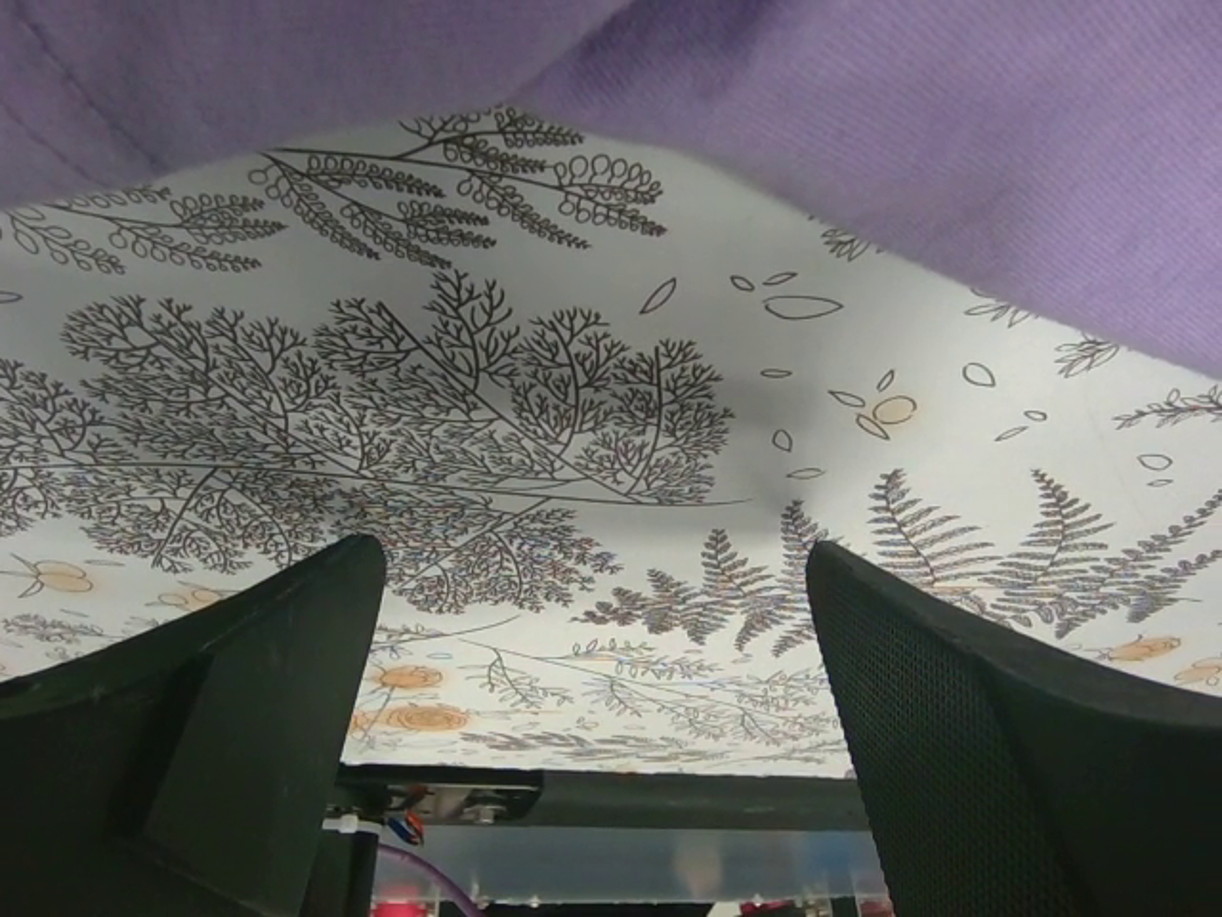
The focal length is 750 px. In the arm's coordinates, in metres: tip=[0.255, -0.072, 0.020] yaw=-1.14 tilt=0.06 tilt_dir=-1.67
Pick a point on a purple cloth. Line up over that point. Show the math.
Purple cloth: pixel (1028, 148)
Going straight down, the gripper lands at: (587, 521)
Error right in the picture: about 0.052 m
Error up in the picture: about 0.083 m
Picture right, in the arm's axes = (cos(yaw), sin(yaw)) = (cos(-1.14), sin(-1.14)) = (0.418, -0.909)
Picture up, in the arm's axes = (-sin(yaw), cos(yaw)) = (0.909, 0.418)
Move = error right * picture right + error up * picture up = 0.052 * (0.418, -0.909) + 0.083 * (0.909, 0.418) = (0.097, -0.013) m
Target = tip + move = (0.255, -0.072) + (0.097, -0.013) = (0.352, -0.085) m
Length of the move = sqrt(0.097^2 + (-0.013)^2) = 0.098 m
Lined up before moving (within 0.02 m)? 0.098 >= 0.02, so no
